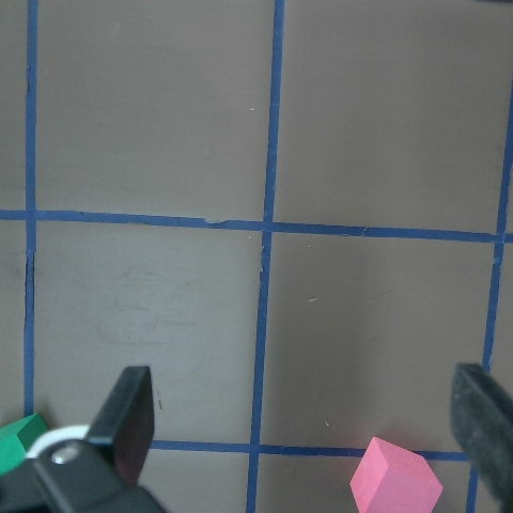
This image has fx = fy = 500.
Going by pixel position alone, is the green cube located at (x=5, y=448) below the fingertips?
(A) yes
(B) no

(A)

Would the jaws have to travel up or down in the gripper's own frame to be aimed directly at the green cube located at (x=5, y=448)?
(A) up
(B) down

(B)

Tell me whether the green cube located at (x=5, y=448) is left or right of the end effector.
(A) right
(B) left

(B)

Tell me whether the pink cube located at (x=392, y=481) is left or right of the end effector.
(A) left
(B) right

(B)

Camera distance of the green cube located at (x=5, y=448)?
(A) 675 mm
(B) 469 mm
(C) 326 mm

(B)

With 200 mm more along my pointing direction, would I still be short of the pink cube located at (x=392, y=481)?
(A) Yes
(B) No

(A)

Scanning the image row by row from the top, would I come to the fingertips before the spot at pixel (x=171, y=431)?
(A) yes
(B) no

(A)

